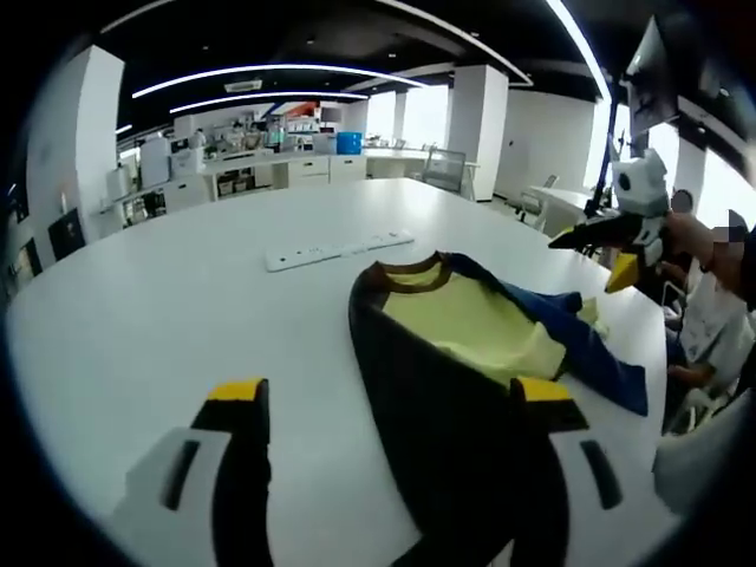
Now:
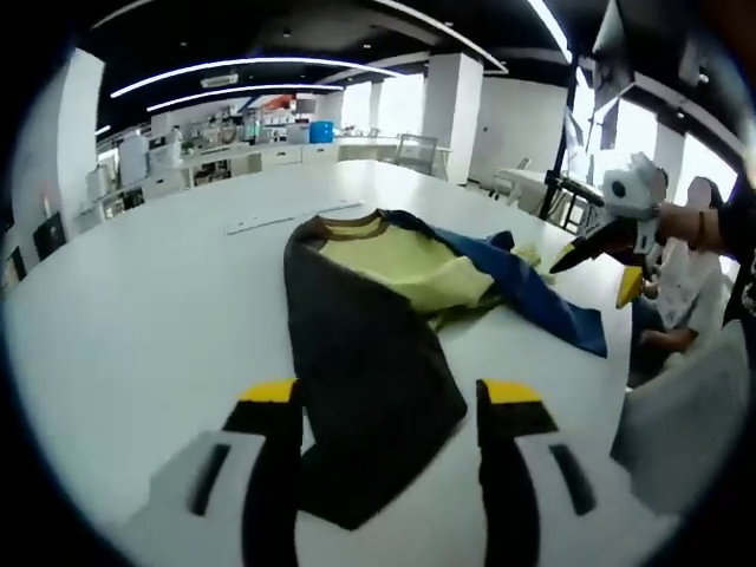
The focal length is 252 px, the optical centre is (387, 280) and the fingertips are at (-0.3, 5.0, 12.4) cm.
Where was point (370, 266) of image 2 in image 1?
[444, 332]
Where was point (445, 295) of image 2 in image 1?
[526, 372]
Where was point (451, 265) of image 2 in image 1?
[534, 338]
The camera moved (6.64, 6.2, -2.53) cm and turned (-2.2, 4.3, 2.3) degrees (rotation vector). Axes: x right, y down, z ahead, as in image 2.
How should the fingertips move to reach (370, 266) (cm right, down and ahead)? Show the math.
Match in image 1: (444, 332)
Lens distortion: small
With the camera's turn undone = (444, 332) rotated by (2.2, -4.3, -2.3) degrees = (426, 319)
Disparity in x = 426 − 370 = 56 px
Pixels from centre = 426 − 387 = 39 px
Depth = (focal length × move right − pixels from centre × move ahead) ÷ disparity = (252 × 6.64 − 39 × (-2.53)) ÷ 56 = (1673.28 − (-98.67)) ÷ 56 = 1771.95 ÷ 56 = 31.6 cm
Right of the camera = (x − centre x) × depth ÷ focal length = (370 − 387) × 31.6 ÷ 252 = -2.1 cm
Down from the camera = (y − centre y) × depth ÷ focal length = (266 − 280) × 31.6 ÷ 252 = -1.8 cm
From the fingertips = (right, down, depth) − fingertips = (-2.1, -1.8, 31.6) − (-0.3, 5.0, 12.4) = (-1.8, -6.8, 19.2) cm
If I closed now, would that point be between the fingertips? no
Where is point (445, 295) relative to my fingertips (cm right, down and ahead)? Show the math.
Match in image 1: (526, 372)
Lens distortion: too large to triangulate
Depth ≈ 23.5 cm
Right of the camera = (x − centre x) × depth ÷ focal length = (445 − 387) × 23.5 ÷ 252 = 5.4 cm
Down from the camera = (y − centre y) × depth ÷ focal length = (295 − 280) × 23.5 ÷ 252 = 1.4 cm
From the fingertips = (right, down, depth) − fingertips = (5.4, 1.4, 23.5) − (-0.3, 5.0, 12.4) = (5.7, -3.6, 11.1) cm
If I closed now, would that point be between the fingertips? no
